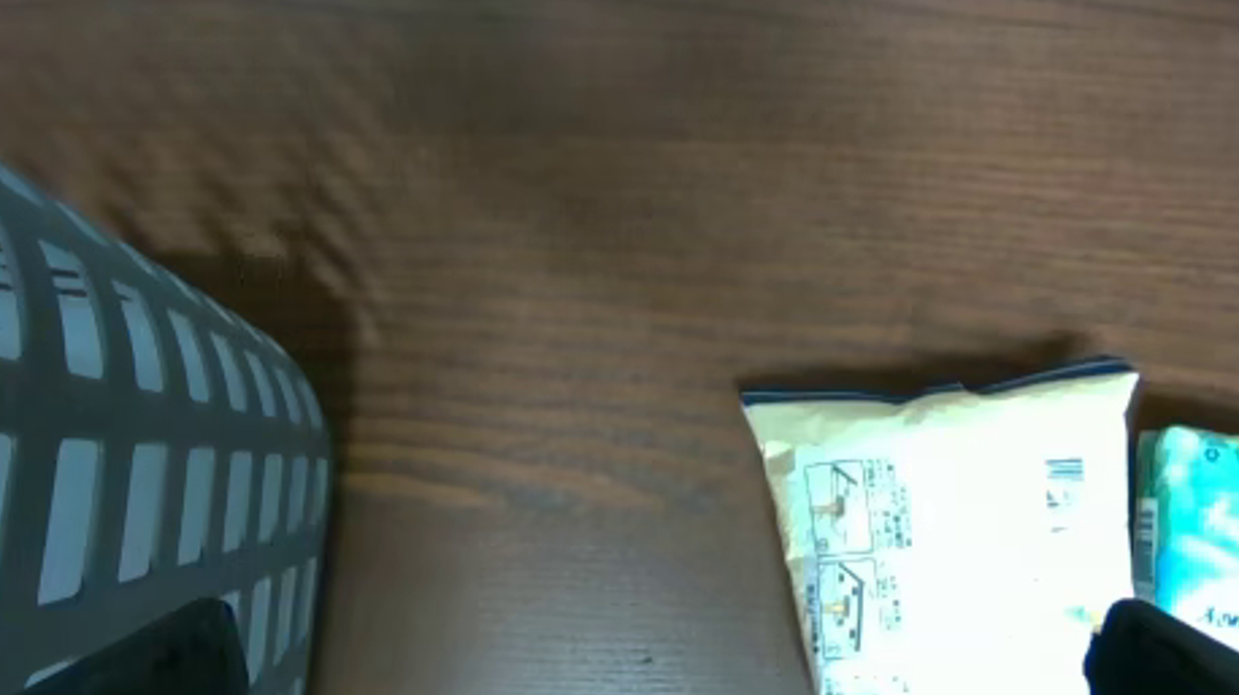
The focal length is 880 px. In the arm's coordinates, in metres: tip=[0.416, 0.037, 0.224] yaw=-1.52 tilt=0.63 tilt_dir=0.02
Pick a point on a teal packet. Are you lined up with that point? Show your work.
Teal packet: pixel (1226, 488)
Going straight down, the gripper lands at: (644, 540)
Gap right in the image: about 0.198 m
Gap up in the image: about 0.020 m
Image right, in the arm's axes = (cos(yaw), sin(yaw)) = (cos(-1.52), sin(-1.52)) = (0.051, -0.999)
Image up, in the arm's axes = (-sin(yaw), cos(yaw)) = (0.999, 0.051)
Move = gap right * image right + gap up * image up = 0.198 * (0.051, -0.999) + 0.020 * (0.999, 0.051) = (0.030, -0.197) m
Target = tip + move = (0.416, 0.037) + (0.030, -0.197) = (0.446, -0.160) m
Length of the move = sqrt(0.030^2 + (-0.197)^2) = 0.199 m
Lined up (within 0.02 m)? 0.199 >= 0.02, so no
